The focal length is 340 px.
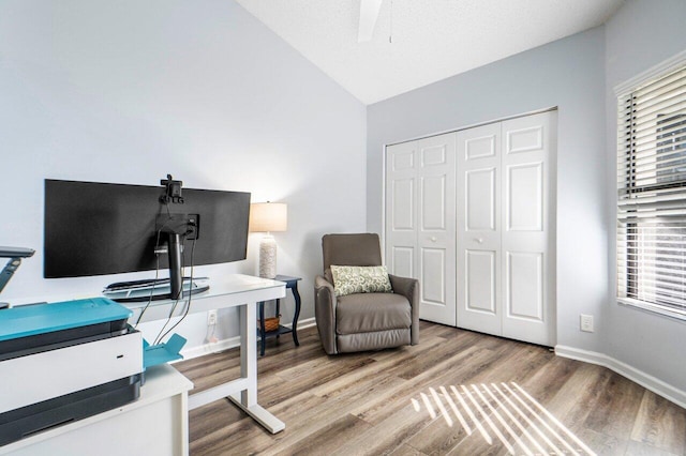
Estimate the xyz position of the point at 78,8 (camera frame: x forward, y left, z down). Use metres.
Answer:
(2.15, 1.68, -1.40)

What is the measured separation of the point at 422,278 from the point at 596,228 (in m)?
1.64

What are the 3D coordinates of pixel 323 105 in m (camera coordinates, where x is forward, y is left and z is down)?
(3.65, 0.21, -1.32)

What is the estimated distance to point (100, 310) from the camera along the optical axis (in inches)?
41.9

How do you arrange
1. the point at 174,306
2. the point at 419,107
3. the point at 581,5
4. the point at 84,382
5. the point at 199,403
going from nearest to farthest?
the point at 84,382 < the point at 174,306 < the point at 199,403 < the point at 581,5 < the point at 419,107

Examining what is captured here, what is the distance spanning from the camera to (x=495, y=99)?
3113 mm

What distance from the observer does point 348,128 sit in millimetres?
3959

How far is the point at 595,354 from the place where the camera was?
256cm

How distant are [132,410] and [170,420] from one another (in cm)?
15

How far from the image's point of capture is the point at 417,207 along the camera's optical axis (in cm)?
375

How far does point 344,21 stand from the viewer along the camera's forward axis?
291 cm

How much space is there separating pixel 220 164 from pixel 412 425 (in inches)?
91.7

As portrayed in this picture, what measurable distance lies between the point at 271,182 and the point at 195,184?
0.72 metres

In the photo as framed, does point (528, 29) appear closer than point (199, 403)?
No

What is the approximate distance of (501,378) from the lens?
232 cm

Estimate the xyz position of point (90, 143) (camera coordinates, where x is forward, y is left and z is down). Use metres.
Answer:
(2.20, 1.64, -0.55)

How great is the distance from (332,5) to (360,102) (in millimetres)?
1394

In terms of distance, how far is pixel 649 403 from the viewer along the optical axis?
1977 millimetres

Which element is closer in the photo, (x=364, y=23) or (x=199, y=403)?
(x=199, y=403)

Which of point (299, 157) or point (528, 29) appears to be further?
point (299, 157)

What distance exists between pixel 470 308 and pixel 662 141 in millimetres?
1957

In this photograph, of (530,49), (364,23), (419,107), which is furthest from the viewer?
(419,107)

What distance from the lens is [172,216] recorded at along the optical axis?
1323 mm
